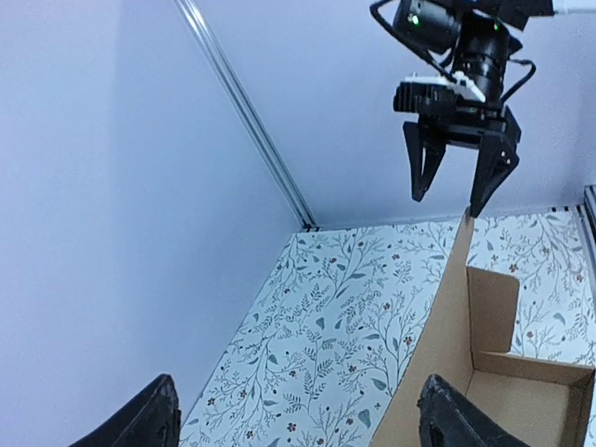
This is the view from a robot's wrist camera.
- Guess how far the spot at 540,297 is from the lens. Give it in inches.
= 18.2
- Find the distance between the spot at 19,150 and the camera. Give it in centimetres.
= 38.5
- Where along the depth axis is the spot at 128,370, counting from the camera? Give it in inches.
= 20.0
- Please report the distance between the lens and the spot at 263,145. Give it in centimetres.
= 84.2
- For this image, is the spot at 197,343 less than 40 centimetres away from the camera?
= No.
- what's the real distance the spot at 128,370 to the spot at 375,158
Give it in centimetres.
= 67.2
